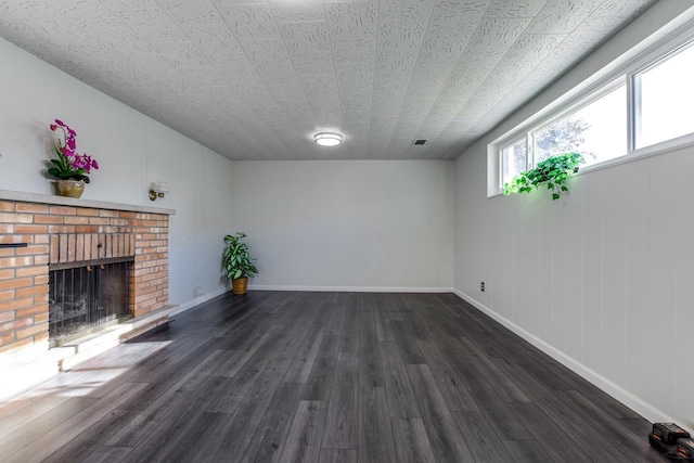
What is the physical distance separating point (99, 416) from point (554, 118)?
417 cm

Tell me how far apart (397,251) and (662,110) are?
3.87 metres

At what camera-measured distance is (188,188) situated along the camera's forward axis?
13.6ft

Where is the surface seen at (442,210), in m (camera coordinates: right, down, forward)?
(1.78, -0.38, 5.24)

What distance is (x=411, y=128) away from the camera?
12.2ft

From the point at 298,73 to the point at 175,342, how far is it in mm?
2832

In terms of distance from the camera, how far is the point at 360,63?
2281 mm

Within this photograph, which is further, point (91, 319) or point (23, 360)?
point (91, 319)

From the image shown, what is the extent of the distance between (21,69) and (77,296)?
1.84 metres

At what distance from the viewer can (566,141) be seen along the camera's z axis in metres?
2.50

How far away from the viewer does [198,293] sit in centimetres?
434

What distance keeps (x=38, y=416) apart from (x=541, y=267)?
12.7 feet

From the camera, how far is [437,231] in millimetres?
5242

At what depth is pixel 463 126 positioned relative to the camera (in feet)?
11.9

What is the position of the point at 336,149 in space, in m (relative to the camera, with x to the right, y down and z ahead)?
(-0.17, -1.36, 4.67)

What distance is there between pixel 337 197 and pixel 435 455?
4.36 metres

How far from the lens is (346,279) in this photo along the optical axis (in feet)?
17.4

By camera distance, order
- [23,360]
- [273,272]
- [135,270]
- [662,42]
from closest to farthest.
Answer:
1. [662,42]
2. [23,360]
3. [135,270]
4. [273,272]

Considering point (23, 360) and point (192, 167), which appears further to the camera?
point (192, 167)

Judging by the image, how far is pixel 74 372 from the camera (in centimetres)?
221

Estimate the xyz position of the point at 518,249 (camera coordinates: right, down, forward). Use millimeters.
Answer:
(1863, 200, 3061)

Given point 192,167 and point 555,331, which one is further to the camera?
point 192,167

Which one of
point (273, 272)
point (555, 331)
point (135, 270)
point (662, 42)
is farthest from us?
point (273, 272)
